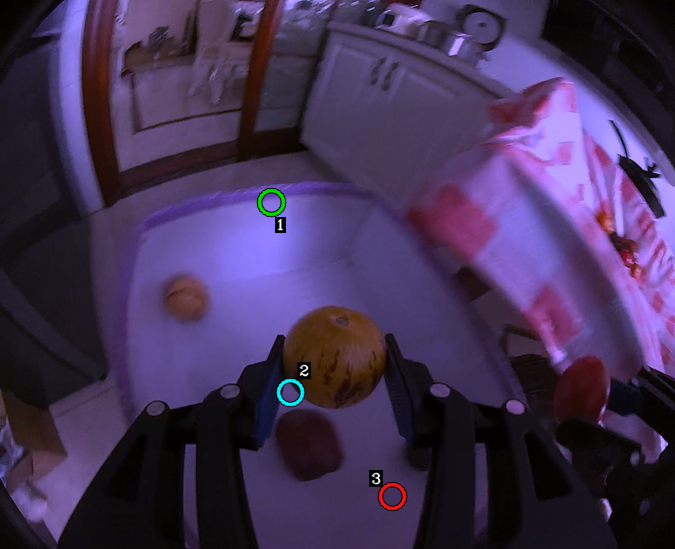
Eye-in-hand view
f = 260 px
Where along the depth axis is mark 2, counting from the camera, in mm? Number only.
233
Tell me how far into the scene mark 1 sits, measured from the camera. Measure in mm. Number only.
234
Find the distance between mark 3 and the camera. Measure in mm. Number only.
187
